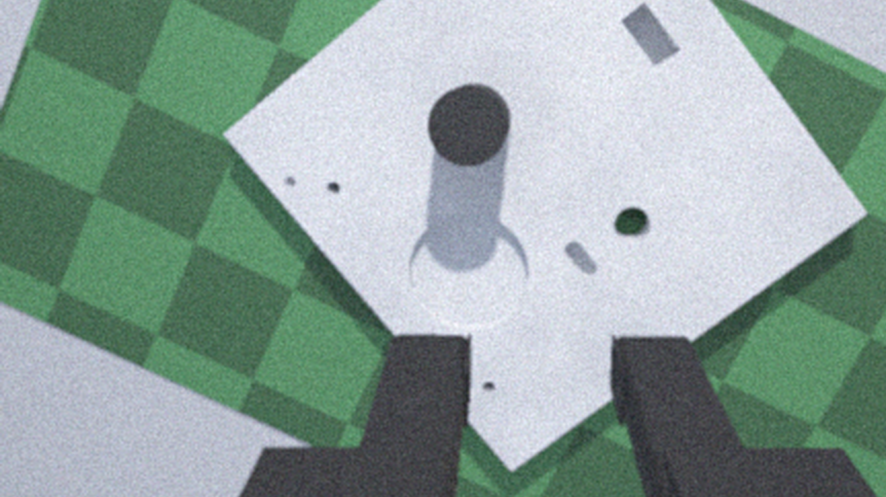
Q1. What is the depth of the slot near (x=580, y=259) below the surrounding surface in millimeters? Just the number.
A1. 7

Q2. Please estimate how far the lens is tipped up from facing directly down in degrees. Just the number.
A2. 15

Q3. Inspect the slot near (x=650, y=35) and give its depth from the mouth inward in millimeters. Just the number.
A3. 13

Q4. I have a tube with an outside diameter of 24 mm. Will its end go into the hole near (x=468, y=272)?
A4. yep

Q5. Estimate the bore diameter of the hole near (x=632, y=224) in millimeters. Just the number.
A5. 15

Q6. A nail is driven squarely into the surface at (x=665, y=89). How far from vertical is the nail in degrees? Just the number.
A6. 0

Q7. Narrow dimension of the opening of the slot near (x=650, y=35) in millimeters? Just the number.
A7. 12

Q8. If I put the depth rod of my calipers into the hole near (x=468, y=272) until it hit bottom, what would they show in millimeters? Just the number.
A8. 5

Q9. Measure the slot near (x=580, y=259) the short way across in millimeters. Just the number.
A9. 8

